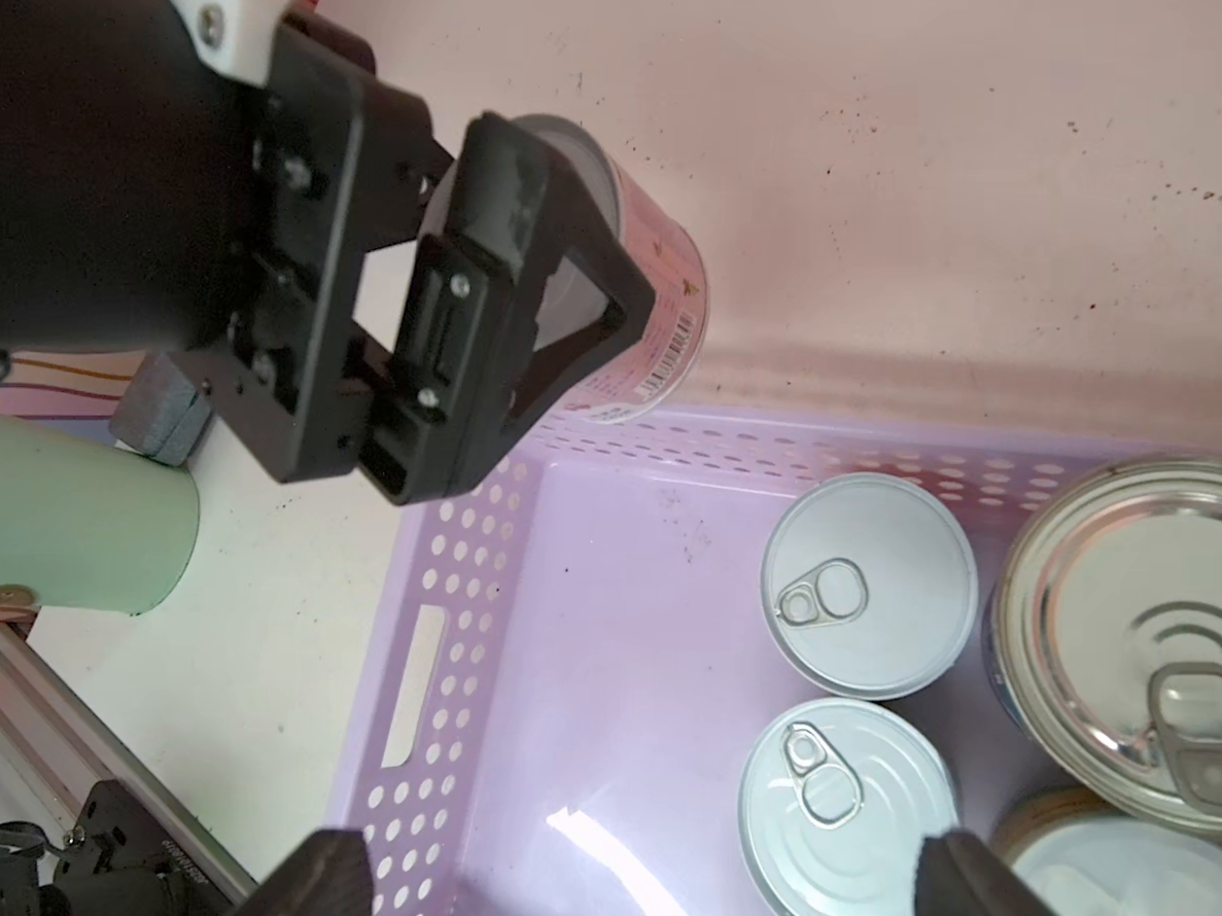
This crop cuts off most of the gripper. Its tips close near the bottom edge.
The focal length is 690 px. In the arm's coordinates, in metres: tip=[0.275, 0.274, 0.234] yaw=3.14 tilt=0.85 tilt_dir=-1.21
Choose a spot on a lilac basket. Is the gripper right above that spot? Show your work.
Lilac basket: at (630, 610)
Spot straight below the gripper: (833, 780)
Offset right in the picture ≈ -0.104 m
Offset up in the picture ≈ 0.067 m
Picture right, in the arm's axes = (cos(yaw), sin(yaw)) = (cos(3.14), sin(3.14)) = (-1.000, 0.002)
Picture up, in the arm's axes = (-sin(yaw), cos(yaw)) = (-0.002, -1.000)
Move = offset right × picture right + offset up × picture up = -0.104 × (-1.000, 0.002) + 0.067 × (-0.002, -1.000) = (0.104, -0.067) m
Goal = tip + move = (0.275, 0.274) + (0.104, -0.067) = (0.379, 0.207) m
Distance to move = √(0.104² + (-0.067)²) = 0.124 m
Lined up (within 0.02 m)? 0.124 ≥ 0.02, so no
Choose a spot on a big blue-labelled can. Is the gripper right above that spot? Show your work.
Big blue-labelled can: at (1219, 643)
Spot straight below the gripper: (833, 780)
Offset right in the picture ≈ 0.104 m
Offset up in the picture ≈ 0.035 m
Picture right, in the arm's axes = (cos(yaw), sin(yaw)) = (cos(3.14), sin(3.14)) = (-1.000, 0.002)
Picture up, in the arm's axes = (-sin(yaw), cos(yaw)) = (-0.002, -1.000)
Move = offset right × picture right + offset up × picture up = 0.104 × (-1.000, 0.002) + 0.035 × (-0.002, -1.000) = (-0.104, -0.035) m
Goal = tip + move = (0.275, 0.274) + (-0.104, -0.035) = (0.171, 0.239) m
Distance to move = √((-0.104)² + (-0.035)²) = 0.110 m
Lined up (within 0.02 m)? 0.110 ≥ 0.02, so no
